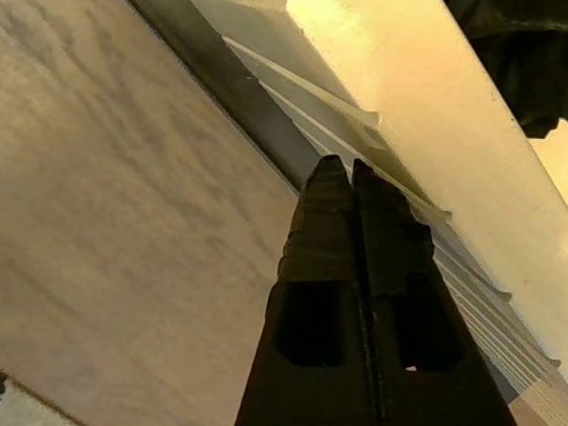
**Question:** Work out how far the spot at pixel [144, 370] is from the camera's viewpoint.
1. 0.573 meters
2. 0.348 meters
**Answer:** 1

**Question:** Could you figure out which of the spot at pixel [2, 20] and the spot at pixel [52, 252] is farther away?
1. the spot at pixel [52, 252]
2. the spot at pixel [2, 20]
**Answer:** 1

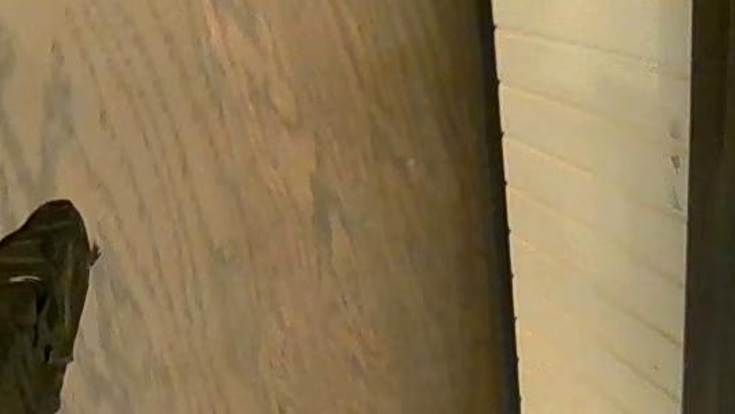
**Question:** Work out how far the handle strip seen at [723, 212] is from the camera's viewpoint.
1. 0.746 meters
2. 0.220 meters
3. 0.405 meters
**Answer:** 2

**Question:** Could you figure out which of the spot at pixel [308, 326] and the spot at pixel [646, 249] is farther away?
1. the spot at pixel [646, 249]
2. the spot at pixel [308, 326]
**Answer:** 2

